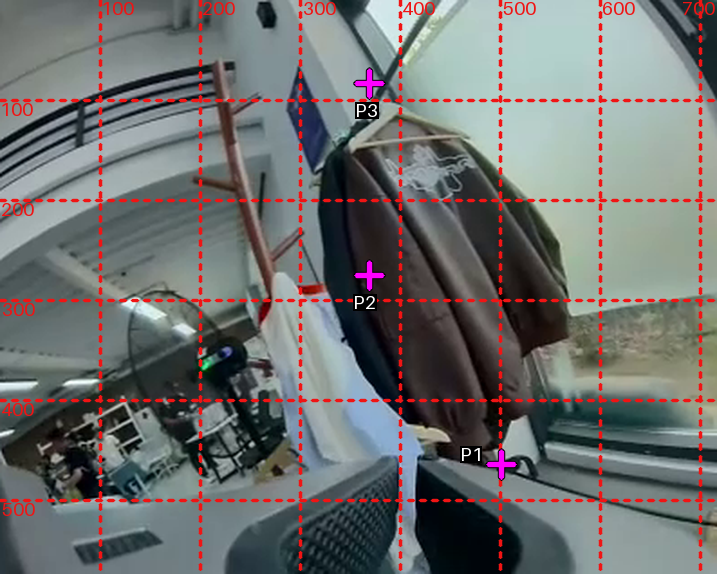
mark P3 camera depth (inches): 42.6
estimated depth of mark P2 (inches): 21.9
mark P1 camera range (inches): 31.9
